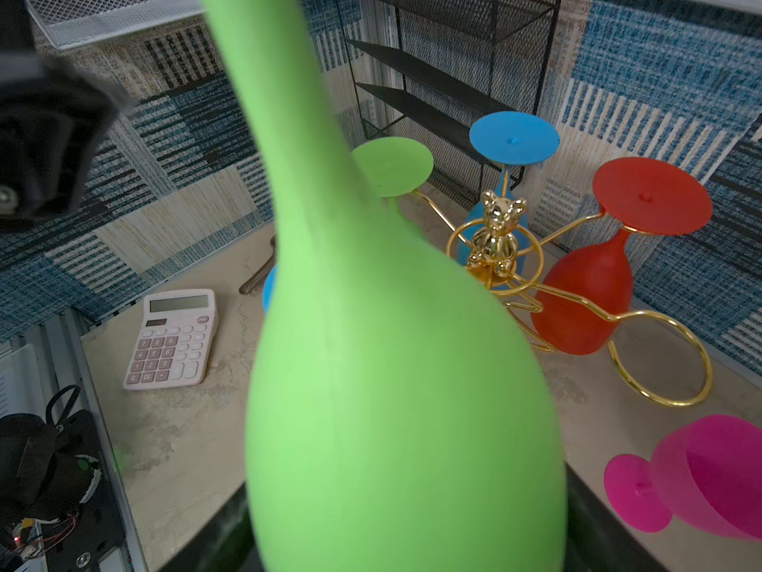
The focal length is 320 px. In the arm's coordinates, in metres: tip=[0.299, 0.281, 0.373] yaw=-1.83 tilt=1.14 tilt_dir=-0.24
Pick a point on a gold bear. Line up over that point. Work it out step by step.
Gold bear: at (495, 245)
Where the gripper would land: (420, 535)
Offset right in the image ≈ 0.055 m
Offset up in the image ≈ 0.128 m
Image right, in the arm's axes = (cos(yaw), sin(yaw)) = (cos(-1.83), sin(-1.83)) = (-0.256, -0.967)
Image up, in the arm's axes = (-sin(yaw), cos(yaw)) = (0.967, -0.256)
Move = offset right × image right + offset up × image up = 0.055 × (-0.256, -0.967) + 0.128 × (0.967, -0.256) = (0.110, -0.086) m
Goal = tip + move = (0.299, 0.281) + (0.110, -0.086) = (0.409, 0.195) m
Distance to move = √(0.110² + (-0.086)²) = 0.140 m
Lined up to begin with (within 0.02 m)? 0.140 ≥ 0.02, so no
